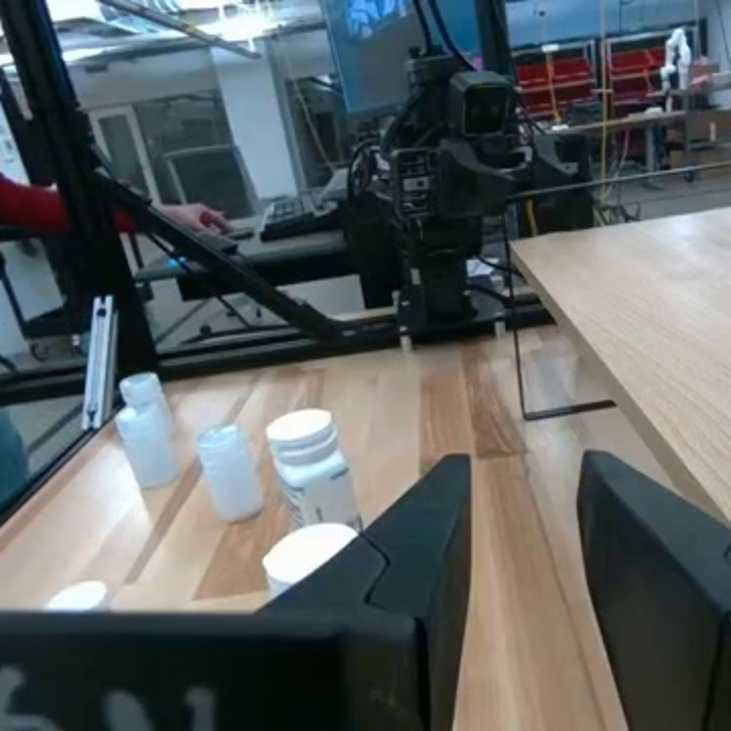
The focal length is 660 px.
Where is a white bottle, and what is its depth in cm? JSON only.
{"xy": [315, 476], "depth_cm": 38.0}
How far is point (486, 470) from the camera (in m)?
0.475
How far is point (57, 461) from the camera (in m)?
0.592
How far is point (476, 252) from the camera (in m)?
0.733
